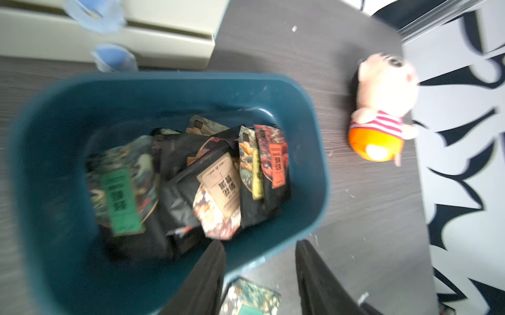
With 0.027 m more along my pointing direction, would I still be short of the green label at x=120, y=199?
Yes.
sideways move needed to align with the green label at x=120, y=199?
Left by 0.106 m.
